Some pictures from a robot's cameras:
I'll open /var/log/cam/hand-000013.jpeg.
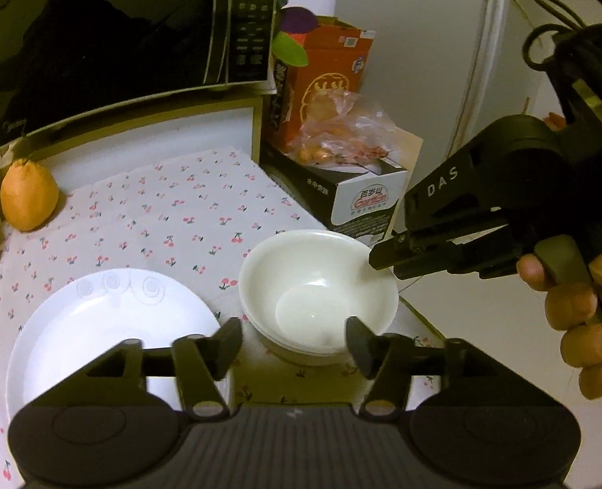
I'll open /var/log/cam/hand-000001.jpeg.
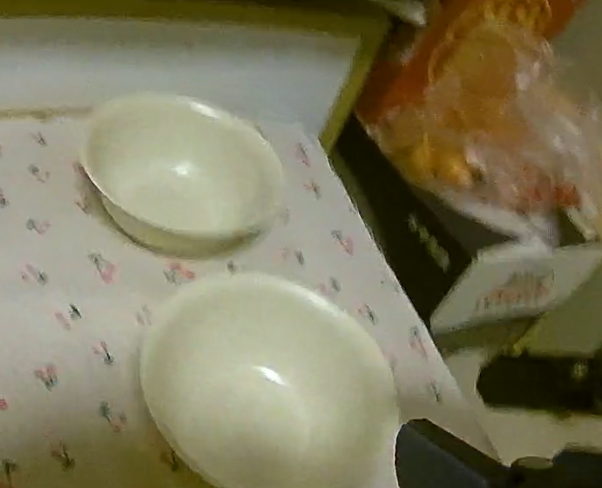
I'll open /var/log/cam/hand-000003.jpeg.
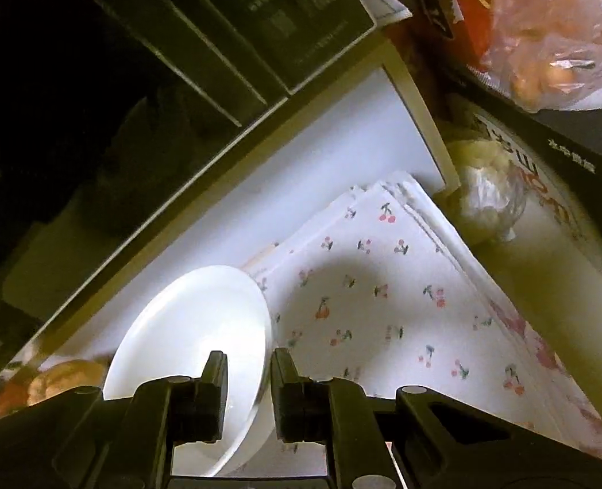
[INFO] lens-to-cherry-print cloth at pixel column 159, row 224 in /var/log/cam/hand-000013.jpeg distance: 311 mm
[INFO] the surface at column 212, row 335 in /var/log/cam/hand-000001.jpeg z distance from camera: 289 mm
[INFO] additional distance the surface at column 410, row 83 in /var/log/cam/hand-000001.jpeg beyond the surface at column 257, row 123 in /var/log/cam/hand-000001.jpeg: 203 mm
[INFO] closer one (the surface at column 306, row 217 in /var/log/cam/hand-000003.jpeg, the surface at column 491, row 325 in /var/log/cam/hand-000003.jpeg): The surface at column 491, row 325 in /var/log/cam/hand-000003.jpeg
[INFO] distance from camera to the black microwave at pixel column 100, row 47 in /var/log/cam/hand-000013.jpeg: 239 mm
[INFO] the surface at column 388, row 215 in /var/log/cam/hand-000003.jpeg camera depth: 320 mm
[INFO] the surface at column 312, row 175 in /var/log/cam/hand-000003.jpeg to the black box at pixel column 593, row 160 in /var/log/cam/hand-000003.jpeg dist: 276 mm
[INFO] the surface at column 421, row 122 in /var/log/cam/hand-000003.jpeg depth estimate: 369 mm
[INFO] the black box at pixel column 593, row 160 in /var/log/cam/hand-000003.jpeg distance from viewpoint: 338 mm
